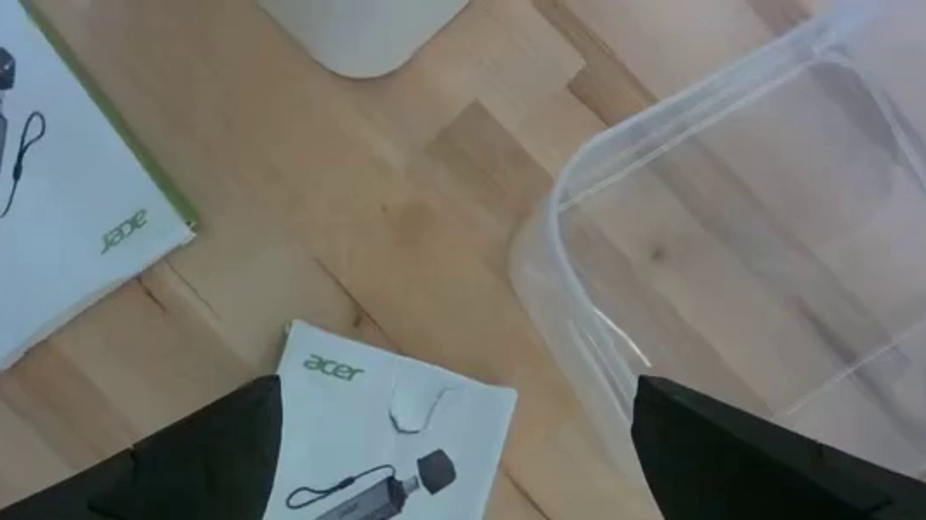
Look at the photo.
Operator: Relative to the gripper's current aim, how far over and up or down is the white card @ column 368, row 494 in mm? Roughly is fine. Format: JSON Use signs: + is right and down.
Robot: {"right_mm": -27, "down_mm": 72}
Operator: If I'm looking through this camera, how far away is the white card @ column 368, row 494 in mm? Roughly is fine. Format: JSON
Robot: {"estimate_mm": 196}
